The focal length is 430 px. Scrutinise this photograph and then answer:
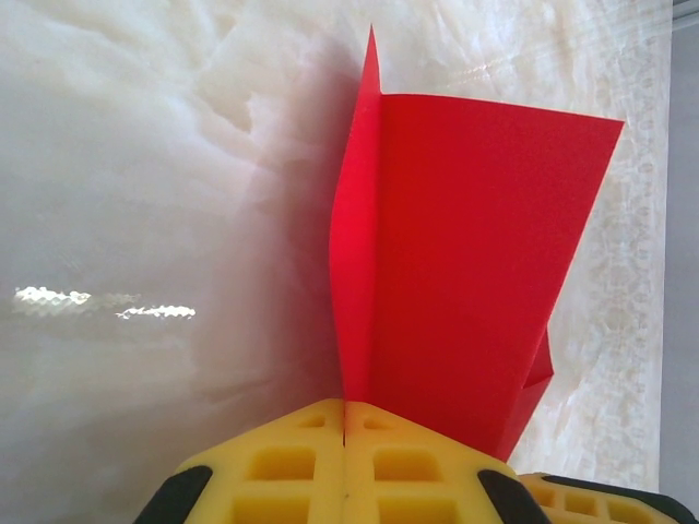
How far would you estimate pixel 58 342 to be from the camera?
0.240 ft

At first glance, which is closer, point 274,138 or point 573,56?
point 274,138

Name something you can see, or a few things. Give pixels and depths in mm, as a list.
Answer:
- paper [459,262]: 107 mm

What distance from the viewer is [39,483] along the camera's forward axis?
7.2 centimetres

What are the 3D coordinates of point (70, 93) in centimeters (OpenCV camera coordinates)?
(-4.7, -3.0, 7.4)

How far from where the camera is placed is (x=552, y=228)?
98 mm

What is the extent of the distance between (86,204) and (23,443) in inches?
1.62

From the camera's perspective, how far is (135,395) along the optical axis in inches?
3.23

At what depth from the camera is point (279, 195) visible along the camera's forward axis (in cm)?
10.5

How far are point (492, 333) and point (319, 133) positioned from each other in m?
0.068

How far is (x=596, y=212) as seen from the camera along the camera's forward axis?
0.289 metres

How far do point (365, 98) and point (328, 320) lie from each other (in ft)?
0.191

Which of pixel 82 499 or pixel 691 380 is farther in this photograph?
pixel 691 380

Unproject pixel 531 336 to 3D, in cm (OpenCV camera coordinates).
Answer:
(4.5, 1.7, 10.2)

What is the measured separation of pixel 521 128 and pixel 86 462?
0.112 metres

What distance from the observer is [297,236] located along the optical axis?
109 millimetres

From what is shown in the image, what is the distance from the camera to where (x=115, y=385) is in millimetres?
80

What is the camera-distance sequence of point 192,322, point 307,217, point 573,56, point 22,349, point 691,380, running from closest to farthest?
point 22,349
point 192,322
point 307,217
point 573,56
point 691,380
